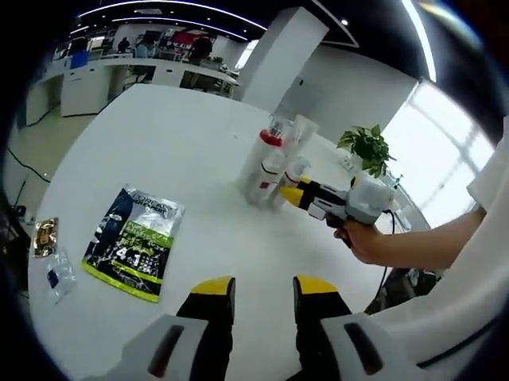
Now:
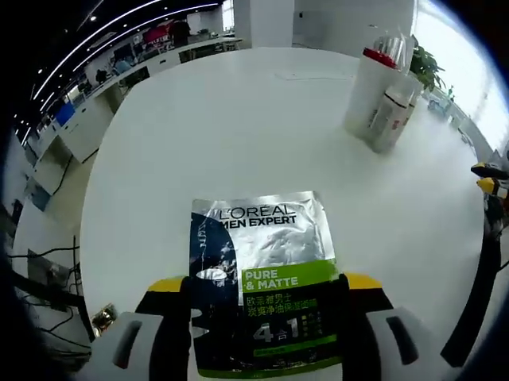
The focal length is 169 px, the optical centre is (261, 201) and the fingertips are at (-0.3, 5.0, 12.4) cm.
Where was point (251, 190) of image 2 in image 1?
[157, 193]
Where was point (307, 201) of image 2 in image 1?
[177, 209]
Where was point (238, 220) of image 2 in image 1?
[140, 201]
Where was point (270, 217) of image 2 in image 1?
[154, 206]
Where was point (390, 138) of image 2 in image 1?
[263, 196]
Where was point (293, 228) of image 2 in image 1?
[161, 215]
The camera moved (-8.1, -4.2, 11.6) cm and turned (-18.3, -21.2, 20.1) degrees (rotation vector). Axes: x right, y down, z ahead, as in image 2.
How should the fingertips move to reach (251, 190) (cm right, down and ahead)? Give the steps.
In image 1: (157, 193)
Lens distortion: too large to triangulate
Depth: about 16.3 cm
Right of the camera = (x - centre x) * depth / focal length = (251 - 261) * 16.3 / 169 = -1.0 cm
Down from the camera = (y - centre y) * depth / focal length = (190 - 201) * 16.3 / 169 = -1.1 cm
From the fingertips = (right, down, depth) - fingertips = (-1.0, -1.1, 16.3) - (-0.3, 5.0, 12.4) = (-0.7, -6.1, 3.9) cm
Would closing now pinch that exact spot? no
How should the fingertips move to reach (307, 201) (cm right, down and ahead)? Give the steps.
In image 1: (177, 209)
Lens distortion: too large to triangulate
Depth: about 15.6 cm
Right of the camera = (x - centre x) * depth / focal length = (307 - 261) * 15.6 / 169 = 4.2 cm
Down from the camera = (y - centre y) * depth / focal length = (201 - 201) * 15.6 / 169 = 0.0 cm
From the fingertips = (right, down, depth) - fingertips = (4.2, 0.0, 15.6) - (-0.3, 5.0, 12.4) = (4.5, -5.0, 3.2) cm
Would closing now pinch that exact spot? no
